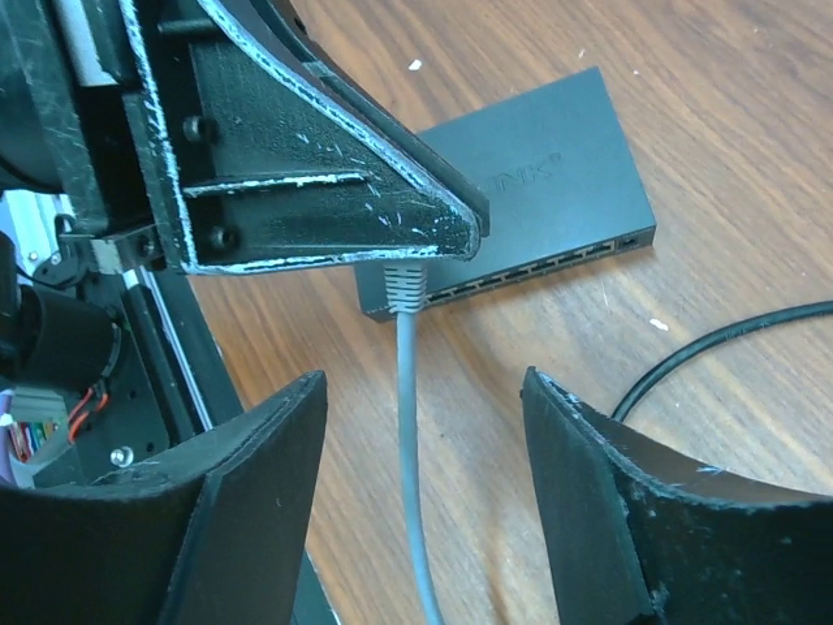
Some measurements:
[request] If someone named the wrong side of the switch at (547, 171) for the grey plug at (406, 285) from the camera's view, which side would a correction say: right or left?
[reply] Left
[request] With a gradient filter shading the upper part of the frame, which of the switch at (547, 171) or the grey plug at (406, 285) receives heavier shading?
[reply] The switch
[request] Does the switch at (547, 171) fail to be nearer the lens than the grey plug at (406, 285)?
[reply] Yes
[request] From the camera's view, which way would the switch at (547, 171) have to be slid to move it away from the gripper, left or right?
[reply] Right
